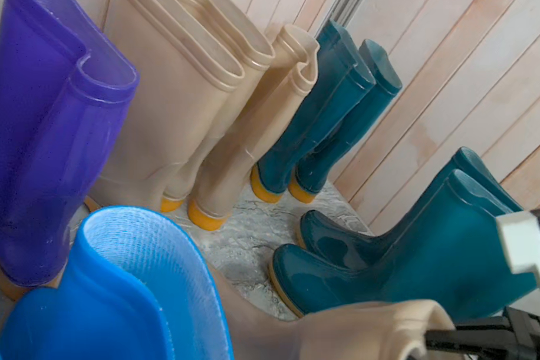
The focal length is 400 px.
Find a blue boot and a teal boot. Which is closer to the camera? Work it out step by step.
Blue boot: at (343, 83), depth ~ 54.5 cm
Teal boot: at (312, 168), depth ~ 70.0 cm
Depths: 54.5 < 70.0
Closer to the camera: blue boot
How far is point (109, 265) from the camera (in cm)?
16.8
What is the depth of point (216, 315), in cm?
17.8
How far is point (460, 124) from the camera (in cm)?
72.8
